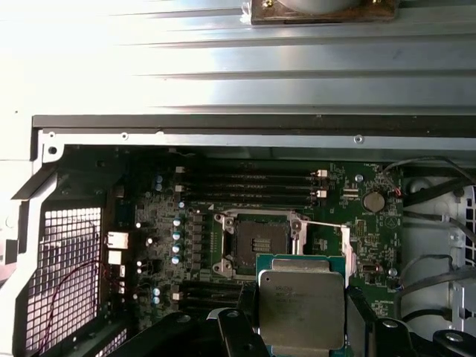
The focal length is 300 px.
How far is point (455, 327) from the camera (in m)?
0.222
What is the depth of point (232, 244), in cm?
31.8
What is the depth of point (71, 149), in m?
0.199
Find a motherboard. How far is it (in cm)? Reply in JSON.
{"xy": [209, 215], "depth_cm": 32.5}
